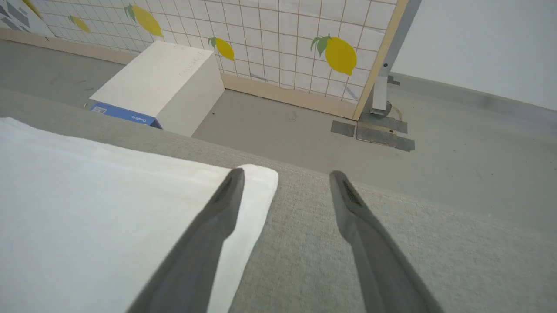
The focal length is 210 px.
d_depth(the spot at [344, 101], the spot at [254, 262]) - 471 mm.
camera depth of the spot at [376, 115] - 659 mm.
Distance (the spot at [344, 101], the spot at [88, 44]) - 979 mm.
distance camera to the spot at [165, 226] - 148 mm.
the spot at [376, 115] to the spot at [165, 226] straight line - 662 mm.
